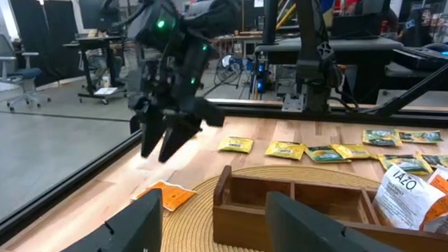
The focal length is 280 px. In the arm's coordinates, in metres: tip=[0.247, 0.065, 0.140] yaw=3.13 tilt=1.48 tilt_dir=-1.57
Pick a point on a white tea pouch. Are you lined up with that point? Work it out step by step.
White tea pouch: at (406, 198)
Where the gripper would land, going straight down: below the picture
Gap right in the picture ≈ 0.187 m
Gap up in the picture ≈ 0.130 m
Picture right, in the arm's axes = (cos(yaw), sin(yaw)) = (cos(3.13), sin(3.13)) = (-1.000, 0.012)
Picture up, in the arm's axes = (-sin(yaw), cos(yaw)) = (-0.012, -1.000)
Move = gap right × picture right + gap up × picture up = 0.187 × (-1.000, 0.012) + 0.130 × (-0.012, -1.000) = (-0.189, -0.128) m
Target = tip + move = (0.247, 0.065) + (-0.189, -0.128) = (0.058, -0.063) m
Distance to move = √((-0.189)² + (-0.128)²) = 0.228 m
Lined up (within 0.02 m)? 0.228 ≥ 0.02, so no
